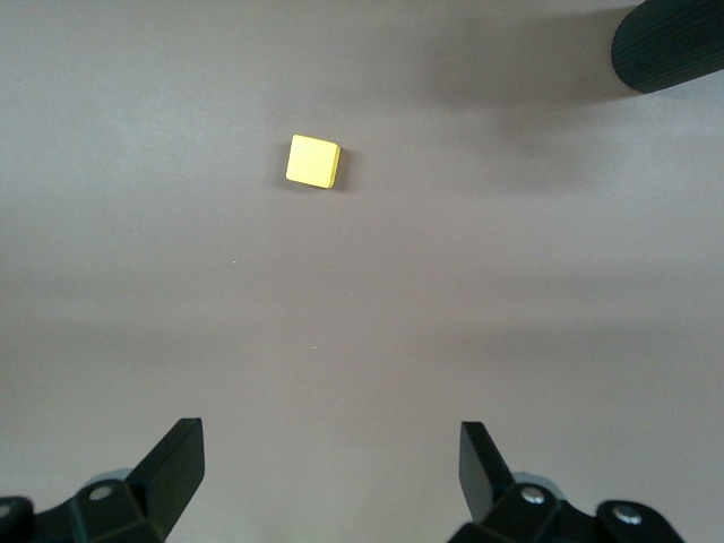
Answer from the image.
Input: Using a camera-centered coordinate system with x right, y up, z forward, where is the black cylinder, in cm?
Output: 28.0, 21.4, 39.8
